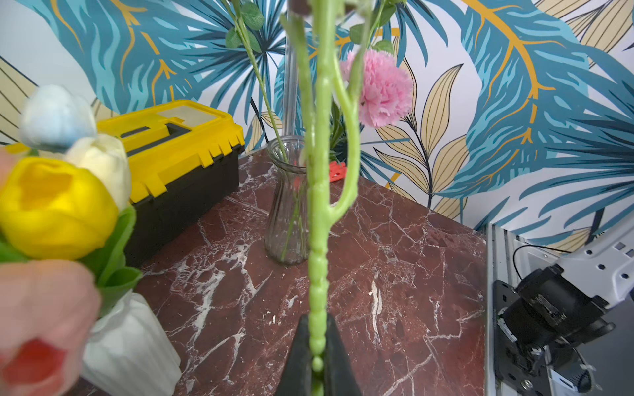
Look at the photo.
Where along the depth axis is the white ribbed vase at (130,343), counting from the camera? Tell me briefly.
Roughly 0.19 metres from the viewpoint.
Estimate, in the real 3D scene, the distance from the white ribbed vase at (130,343) to the pink carnation at (384,92). Tell me briefly.
About 0.29 metres apart.
What is the depth value of the pink carnation at (384,92)? Tell me briefly.
Approximately 0.18 metres.
Please tell me the depth of the spot at (244,338) as seen from the camera. Answer in a sentence.
The spot at (244,338) sits about 0.33 metres away.
Find the depth of the spot at (555,257). Tell me briefly.
Roughly 0.58 metres.
